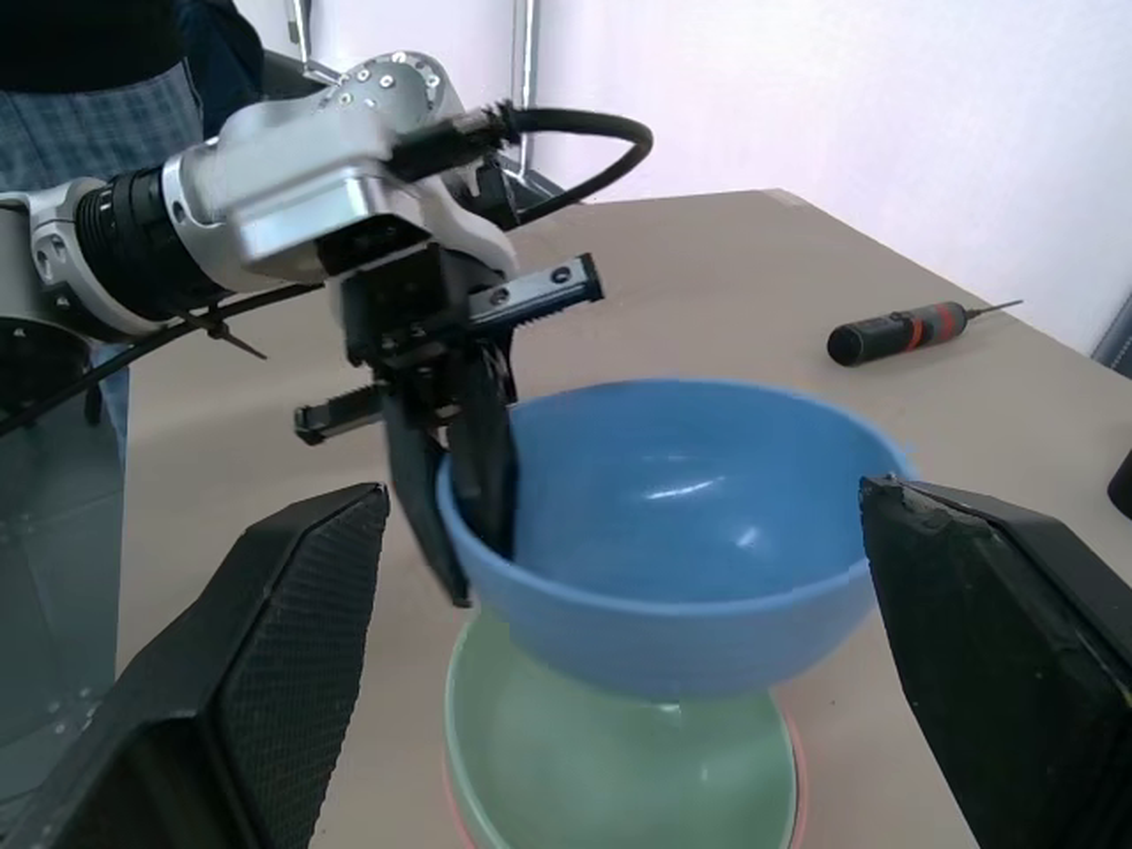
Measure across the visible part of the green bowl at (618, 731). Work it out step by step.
Real span ≈ 13.5 cm
Edge pixels: (446, 731), (787, 731)
Span in the image = 787 - 446 = 341 px
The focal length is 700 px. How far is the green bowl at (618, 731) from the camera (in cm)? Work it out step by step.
Depth = focal length * real span / span in the image = 700 * 13.5 / 341 = 27.7 cm
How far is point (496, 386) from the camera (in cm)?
22.3
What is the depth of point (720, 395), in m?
0.270
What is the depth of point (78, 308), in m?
0.270
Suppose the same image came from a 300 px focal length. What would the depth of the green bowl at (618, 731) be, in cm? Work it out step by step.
Depth = focal length * real span / span in the image = 300 * 13.5 / 341 = 11.9 cm
